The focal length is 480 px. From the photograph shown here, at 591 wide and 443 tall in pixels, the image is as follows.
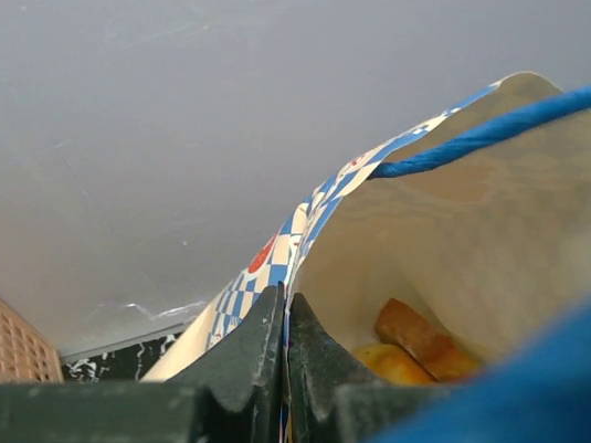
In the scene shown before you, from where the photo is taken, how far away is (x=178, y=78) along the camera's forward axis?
1.274ft

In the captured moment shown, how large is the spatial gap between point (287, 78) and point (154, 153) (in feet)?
0.445

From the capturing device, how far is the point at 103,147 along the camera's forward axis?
421 mm

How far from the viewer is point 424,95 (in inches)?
16.21

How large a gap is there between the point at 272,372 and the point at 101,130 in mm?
379

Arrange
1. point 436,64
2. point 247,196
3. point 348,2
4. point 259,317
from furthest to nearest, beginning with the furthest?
point 247,196 → point 436,64 → point 348,2 → point 259,317

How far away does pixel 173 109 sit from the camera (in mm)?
404

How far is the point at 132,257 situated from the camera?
0.499m

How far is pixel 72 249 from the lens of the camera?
1.598ft

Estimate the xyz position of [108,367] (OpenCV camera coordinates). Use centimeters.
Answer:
(-21.0, 16.4, 52.8)

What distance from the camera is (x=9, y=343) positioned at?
0.478 meters

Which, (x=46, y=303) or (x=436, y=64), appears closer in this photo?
(x=436, y=64)

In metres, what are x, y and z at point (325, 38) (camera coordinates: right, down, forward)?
(0.023, -0.142, 0.377)

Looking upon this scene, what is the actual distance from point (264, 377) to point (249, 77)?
344mm

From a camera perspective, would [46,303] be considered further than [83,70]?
Yes

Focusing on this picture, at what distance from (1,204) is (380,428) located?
1.658 ft

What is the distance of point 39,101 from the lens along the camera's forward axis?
15.42 inches

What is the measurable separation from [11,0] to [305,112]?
0.233 meters

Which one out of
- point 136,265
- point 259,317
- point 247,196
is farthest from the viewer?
point 136,265

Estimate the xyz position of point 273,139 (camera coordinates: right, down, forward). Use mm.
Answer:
(-20, -72, 427)

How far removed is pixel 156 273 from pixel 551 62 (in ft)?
1.395

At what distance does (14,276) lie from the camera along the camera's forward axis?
0.503m

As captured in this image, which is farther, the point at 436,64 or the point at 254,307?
the point at 436,64
